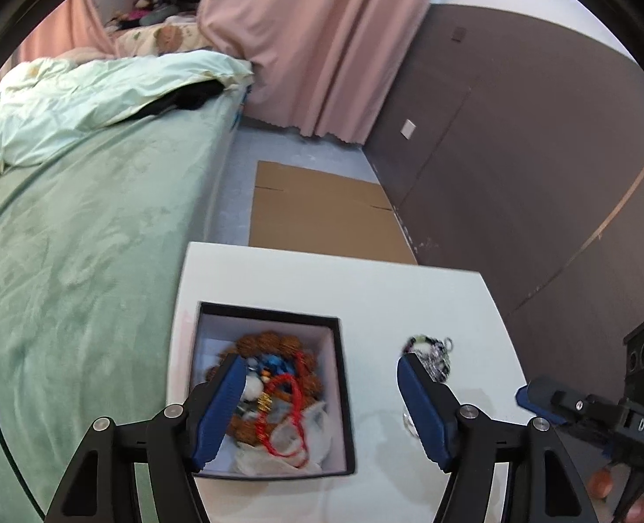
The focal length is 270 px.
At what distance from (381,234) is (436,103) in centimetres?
69.2

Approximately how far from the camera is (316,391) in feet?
0.603

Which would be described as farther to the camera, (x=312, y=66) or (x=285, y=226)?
(x=312, y=66)

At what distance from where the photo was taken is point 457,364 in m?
0.275

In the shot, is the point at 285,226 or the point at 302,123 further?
the point at 302,123

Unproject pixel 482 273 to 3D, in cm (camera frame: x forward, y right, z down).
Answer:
(76.7, 52.2, 2.7)

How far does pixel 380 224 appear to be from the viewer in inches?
47.03

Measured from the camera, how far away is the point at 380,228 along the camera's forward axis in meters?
1.173

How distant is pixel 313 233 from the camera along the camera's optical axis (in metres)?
1.020

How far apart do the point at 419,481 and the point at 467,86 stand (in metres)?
1.239

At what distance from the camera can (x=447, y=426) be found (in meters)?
0.063

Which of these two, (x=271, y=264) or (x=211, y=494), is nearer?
(x=211, y=494)

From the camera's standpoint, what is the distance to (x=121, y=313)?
196 millimetres

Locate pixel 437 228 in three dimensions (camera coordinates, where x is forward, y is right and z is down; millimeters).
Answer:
(1003, 458, -138)

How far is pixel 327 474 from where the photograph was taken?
0.123 meters

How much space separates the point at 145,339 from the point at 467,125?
3.729ft

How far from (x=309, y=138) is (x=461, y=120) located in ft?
3.243
